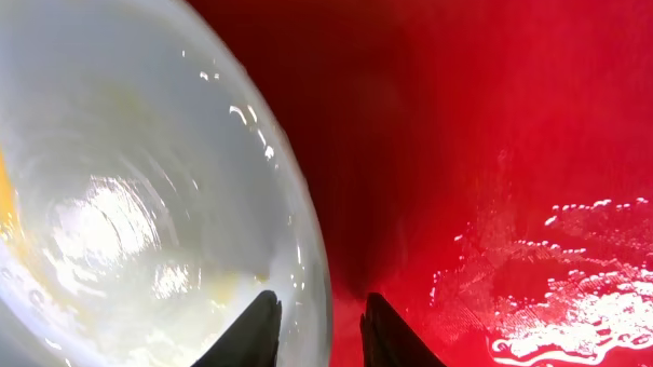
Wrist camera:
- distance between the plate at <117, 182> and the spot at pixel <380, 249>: 8.2 centimeters
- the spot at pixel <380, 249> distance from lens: 10.0 centimeters
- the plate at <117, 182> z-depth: 10.6 centimeters
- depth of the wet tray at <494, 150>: 8.4 centimeters
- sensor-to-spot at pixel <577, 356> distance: 9.5 centimeters
